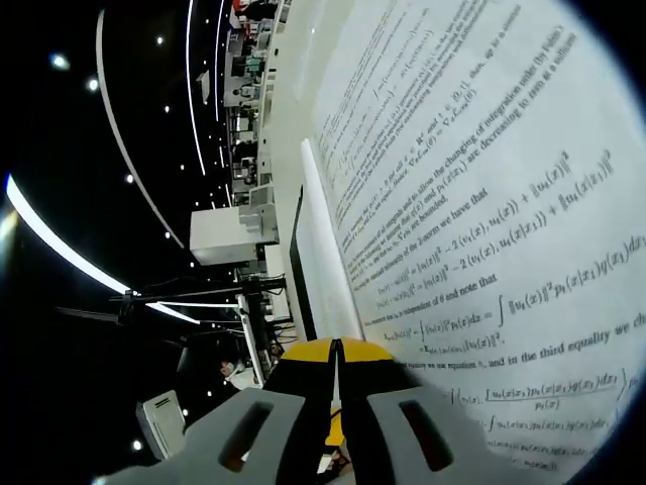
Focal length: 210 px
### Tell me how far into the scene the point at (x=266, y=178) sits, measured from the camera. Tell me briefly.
3.04 m, roughly.

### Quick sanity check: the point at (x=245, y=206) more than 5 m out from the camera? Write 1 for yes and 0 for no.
0

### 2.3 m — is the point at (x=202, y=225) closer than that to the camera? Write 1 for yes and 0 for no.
0

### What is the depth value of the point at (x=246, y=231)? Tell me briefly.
Estimated at 4.16 m.

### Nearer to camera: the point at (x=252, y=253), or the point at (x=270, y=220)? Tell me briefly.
Going with the point at (x=270, y=220).

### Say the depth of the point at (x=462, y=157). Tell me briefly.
Somewhere near 0.06 m.

